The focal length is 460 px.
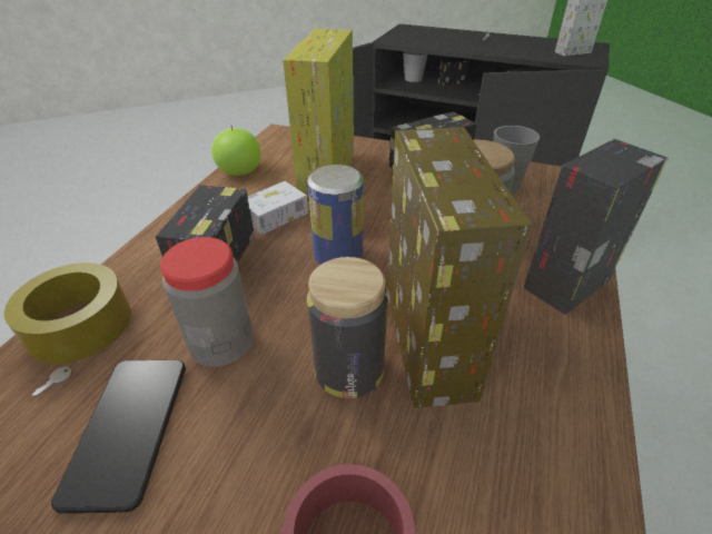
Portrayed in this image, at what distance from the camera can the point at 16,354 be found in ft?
1.619

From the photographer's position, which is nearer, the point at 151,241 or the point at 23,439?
the point at 23,439

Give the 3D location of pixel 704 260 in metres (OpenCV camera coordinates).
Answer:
(1.278, -0.022, 1.669)

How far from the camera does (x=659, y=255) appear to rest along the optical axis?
5.562ft

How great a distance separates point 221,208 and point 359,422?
313 millimetres

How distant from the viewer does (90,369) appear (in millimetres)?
477

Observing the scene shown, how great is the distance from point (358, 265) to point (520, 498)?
23.6 centimetres

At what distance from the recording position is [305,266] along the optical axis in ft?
1.975

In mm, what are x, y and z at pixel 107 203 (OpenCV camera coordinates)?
(-1090, -280, 1997)

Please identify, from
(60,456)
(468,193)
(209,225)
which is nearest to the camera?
(468,193)

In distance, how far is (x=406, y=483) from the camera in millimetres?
385

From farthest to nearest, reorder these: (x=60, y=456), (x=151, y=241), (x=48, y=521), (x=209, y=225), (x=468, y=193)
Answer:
(x=151, y=241)
(x=209, y=225)
(x=60, y=456)
(x=48, y=521)
(x=468, y=193)

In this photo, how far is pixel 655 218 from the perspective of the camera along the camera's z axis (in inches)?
73.89

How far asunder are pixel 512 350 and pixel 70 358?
471 mm

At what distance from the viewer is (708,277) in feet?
5.248

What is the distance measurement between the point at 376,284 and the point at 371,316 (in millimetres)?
28

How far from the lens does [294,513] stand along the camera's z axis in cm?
32.2

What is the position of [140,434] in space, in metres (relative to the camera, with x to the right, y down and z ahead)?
(-0.195, 0.152, 0.412)

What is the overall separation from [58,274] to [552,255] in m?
0.561

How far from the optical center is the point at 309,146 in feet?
2.167

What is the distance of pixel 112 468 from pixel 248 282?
0.255m
